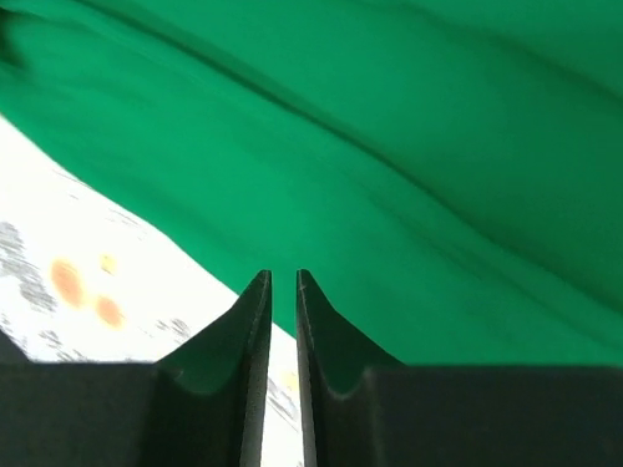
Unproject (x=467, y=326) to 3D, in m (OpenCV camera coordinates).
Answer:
(0.060, 0.036, 0.193)

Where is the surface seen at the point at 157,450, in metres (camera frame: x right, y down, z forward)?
(-0.014, 0.019, 0.044)

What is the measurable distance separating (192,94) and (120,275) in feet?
0.435

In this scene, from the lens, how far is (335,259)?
0.688 ft

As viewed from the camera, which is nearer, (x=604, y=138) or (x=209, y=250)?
(x=604, y=138)

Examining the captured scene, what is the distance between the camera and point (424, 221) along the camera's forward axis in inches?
7.23

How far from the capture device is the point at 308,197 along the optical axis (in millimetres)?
205

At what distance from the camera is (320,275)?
0.709 feet

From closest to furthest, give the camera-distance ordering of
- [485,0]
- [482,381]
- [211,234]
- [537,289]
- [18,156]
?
[482,381], [485,0], [537,289], [211,234], [18,156]

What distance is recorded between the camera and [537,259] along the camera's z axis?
0.172 meters

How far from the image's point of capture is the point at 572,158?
0.157m

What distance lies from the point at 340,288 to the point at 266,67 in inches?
3.83

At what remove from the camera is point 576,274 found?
0.168 meters

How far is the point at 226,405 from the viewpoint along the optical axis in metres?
0.062

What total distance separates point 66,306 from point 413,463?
353 millimetres

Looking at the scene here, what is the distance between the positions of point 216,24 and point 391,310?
0.459ft

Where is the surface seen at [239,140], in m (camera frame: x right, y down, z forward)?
(-0.031, -0.041, 0.212)

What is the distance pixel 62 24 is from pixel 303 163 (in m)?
0.154

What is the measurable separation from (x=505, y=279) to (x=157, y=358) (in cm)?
21.3

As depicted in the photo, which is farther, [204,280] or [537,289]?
[204,280]

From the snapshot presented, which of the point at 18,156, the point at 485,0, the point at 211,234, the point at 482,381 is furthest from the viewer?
the point at 18,156

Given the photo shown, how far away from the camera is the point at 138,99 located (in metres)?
0.234
